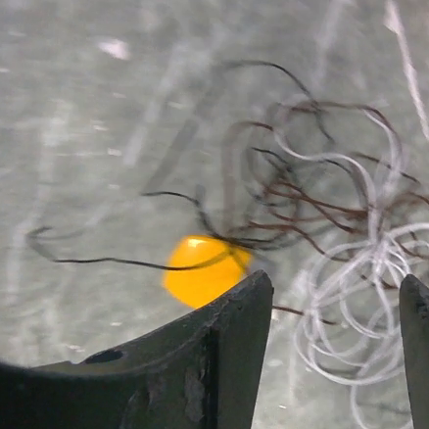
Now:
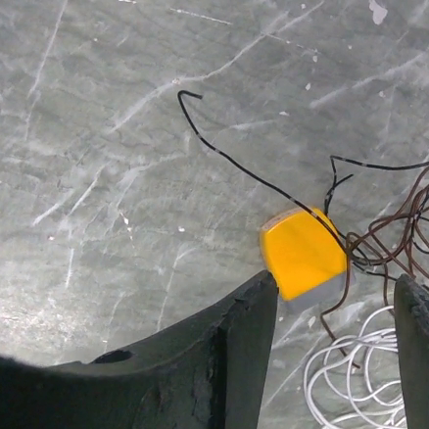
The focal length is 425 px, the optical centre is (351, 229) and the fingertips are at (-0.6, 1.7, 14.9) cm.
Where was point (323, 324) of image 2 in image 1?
[285, 310]
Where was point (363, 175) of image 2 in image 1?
[216, 177]
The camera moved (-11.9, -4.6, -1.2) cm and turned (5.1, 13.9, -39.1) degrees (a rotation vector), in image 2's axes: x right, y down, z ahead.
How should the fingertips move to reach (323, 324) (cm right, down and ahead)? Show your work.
In image 1: (285, 310)
Lens distortion: small
With the camera's turn undone = (285, 310) rotated by (-5.1, -13.9, 39.1) degrees = (124, 253)
Disparity in x = 124 − 323 = -199 px
Pixels from centre = 124 − 351 = -227 px
Depth = (focal length × move right − pixels from centre × move ahead) / disparity = (425 × (-11.9) − (-227) × (-1.2)) / (-199) = (-5057.5 − 272.4) / (-199) = -5329.9 / (-199) = 26.8 cm
Right of the camera = (x − centre x) × depth / focal length = (323 − 351) × 26.8 / 425 = -1.8 cm
Down from the camera = (y − centre y) × depth / focal length = (324 − 229) × 26.8 / 425 = 6.0 cm
Offset = (right, down, depth) − fingertips = (-1.8, 6.0, 26.8) − (-0.6, 1.7, 14.9) = (-1.2, 4.3, 11.9) cm
Would the fingertips close on that exact spot? no
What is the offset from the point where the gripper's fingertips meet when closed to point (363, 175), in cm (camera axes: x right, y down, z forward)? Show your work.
In image 1: (216, 177)
Lens distortion: small
With the camera's turn undone = (216, 177) rotated by (-5.1, -13.9, 39.1) degrees = (161, 94)
Disparity in x = 161 − 363 = -202 px
Pixels from centre = 161 − 351 = -190 px
Depth = (focal length × move right − pixels from centre × move ahead) / disparity = (425 × (-11.9) − (-190) × (-1.2)) / (-202) = (-5057.5 − 228) / (-202) = -5285.5 / (-202) = 26.2 cm
Right of the camera = (x − centre x) × depth / focal length = (363 − 351) × 26.2 / 425 = 0.7 cm
Down from the camera = (y − centre y) × depth / focal length = (175 − 229) × 26.2 / 425 = -3.3 cm
Offset = (right, down, depth) − fingertips = (0.7, -3.3, 26.2) − (-0.6, 1.7, 14.9) = (1.3, -5.0, 11.3) cm
Would the fingertips close on that exact spot? no
